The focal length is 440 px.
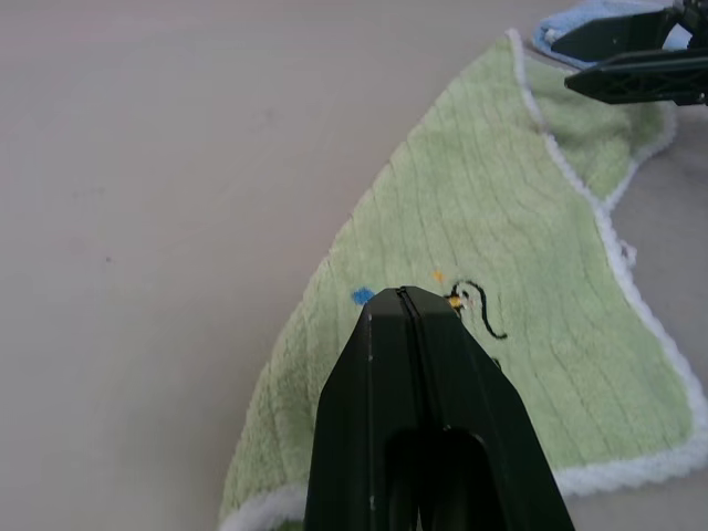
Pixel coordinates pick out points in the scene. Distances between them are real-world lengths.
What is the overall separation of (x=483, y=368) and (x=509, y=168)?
0.212 m

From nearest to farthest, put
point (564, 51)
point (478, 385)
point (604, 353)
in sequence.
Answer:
point (478, 385) → point (604, 353) → point (564, 51)

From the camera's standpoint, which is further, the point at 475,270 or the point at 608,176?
the point at 608,176

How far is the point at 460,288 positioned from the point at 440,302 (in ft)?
0.344

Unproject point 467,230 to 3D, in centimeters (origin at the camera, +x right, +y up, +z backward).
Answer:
(5.4, 1.7, -21.0)

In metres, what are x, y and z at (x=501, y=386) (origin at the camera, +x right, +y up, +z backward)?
(0.022, -0.018, -0.064)

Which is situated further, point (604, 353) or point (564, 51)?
point (564, 51)

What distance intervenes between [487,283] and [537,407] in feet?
0.180

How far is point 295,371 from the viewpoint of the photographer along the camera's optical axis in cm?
12.7

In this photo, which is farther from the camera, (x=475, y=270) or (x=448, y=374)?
(x=475, y=270)

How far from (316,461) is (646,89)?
28.0cm

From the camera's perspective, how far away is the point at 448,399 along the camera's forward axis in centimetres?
6.0

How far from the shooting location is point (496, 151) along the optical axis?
0.265 m

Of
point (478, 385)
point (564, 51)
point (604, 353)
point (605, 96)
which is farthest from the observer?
point (564, 51)

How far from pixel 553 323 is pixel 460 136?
0.482 feet

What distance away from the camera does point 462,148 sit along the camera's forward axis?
26.5 cm

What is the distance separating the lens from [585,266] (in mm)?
202

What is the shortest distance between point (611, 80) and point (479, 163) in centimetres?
8.5

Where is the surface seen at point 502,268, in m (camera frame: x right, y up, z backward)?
(0.065, -0.001, -0.191)

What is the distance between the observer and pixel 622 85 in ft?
0.798

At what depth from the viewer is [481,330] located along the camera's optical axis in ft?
0.552

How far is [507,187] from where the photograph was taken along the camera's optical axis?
239 millimetres

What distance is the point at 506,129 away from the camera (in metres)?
0.285
